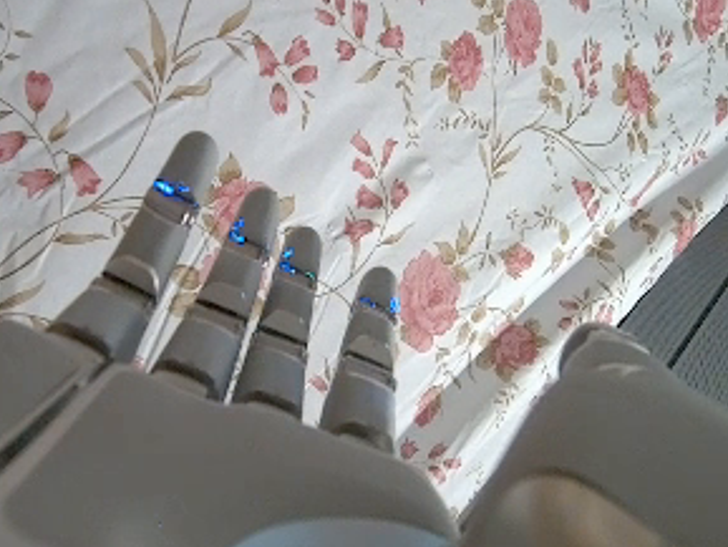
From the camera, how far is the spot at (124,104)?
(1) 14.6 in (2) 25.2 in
1
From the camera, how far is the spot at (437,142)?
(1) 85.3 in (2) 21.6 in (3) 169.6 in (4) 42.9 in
2
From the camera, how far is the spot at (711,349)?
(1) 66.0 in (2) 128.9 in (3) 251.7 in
1
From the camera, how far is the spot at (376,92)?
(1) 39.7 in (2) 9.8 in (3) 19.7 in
3
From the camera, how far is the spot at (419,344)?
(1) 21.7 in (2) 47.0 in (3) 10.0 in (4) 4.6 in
1
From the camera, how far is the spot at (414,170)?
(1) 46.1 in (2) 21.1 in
2
